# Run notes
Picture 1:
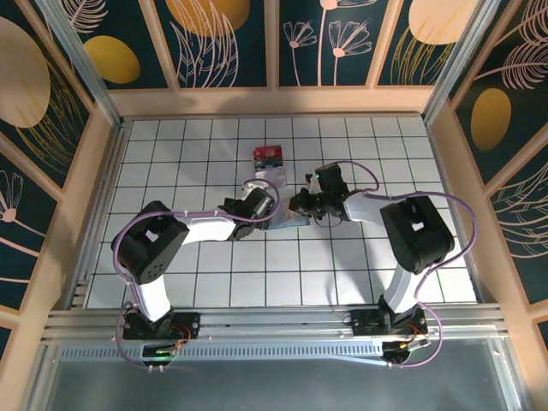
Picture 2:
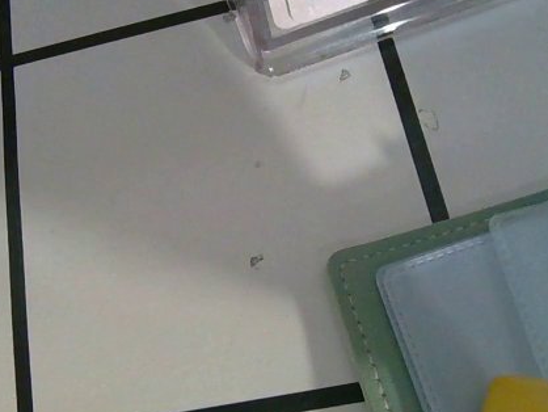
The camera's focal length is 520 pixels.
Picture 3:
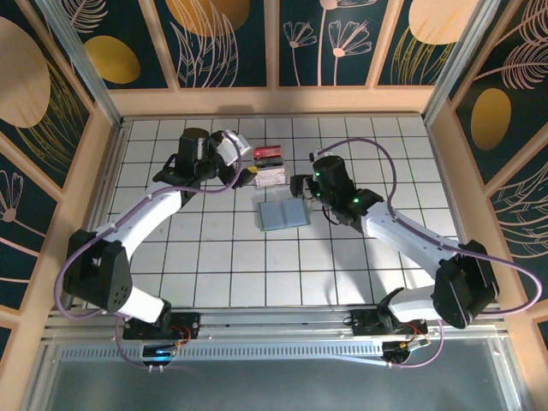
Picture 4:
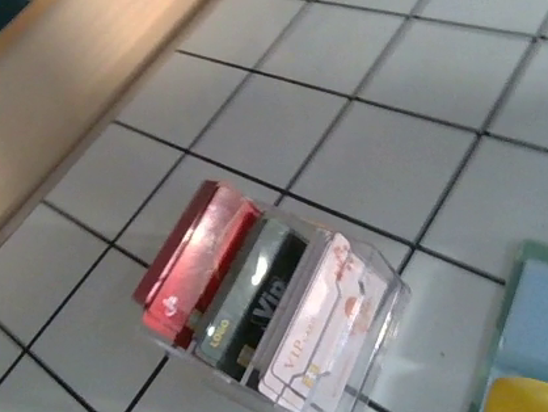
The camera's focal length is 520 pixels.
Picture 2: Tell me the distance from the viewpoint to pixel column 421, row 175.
12.1 cm
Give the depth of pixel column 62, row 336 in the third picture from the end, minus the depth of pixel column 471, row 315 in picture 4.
-19.2 cm
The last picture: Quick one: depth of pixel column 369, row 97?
41.8 cm
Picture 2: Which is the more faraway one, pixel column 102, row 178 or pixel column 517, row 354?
pixel column 102, row 178
